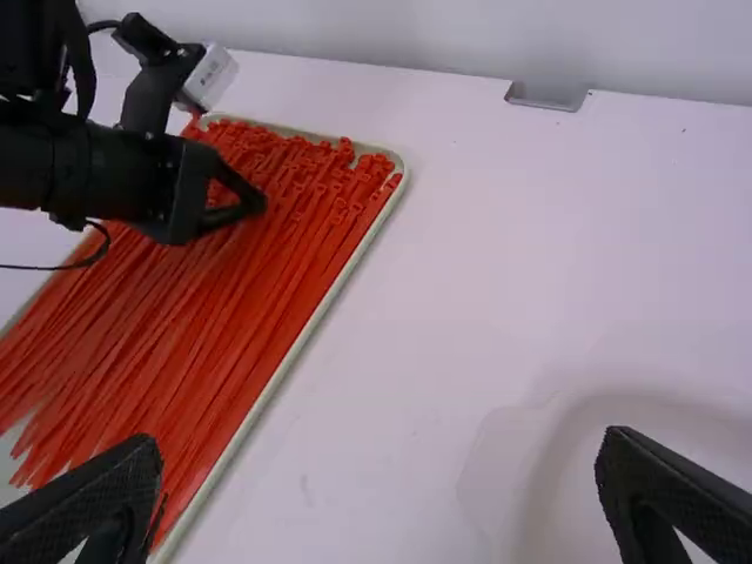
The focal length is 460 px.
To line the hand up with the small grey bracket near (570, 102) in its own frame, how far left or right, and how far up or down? right by 16.1 centimeters, up by 4.4 centimeters
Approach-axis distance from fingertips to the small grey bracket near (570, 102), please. ~34.9 centimeters
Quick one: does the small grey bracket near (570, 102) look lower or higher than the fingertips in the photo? higher
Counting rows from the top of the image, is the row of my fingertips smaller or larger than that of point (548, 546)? smaller
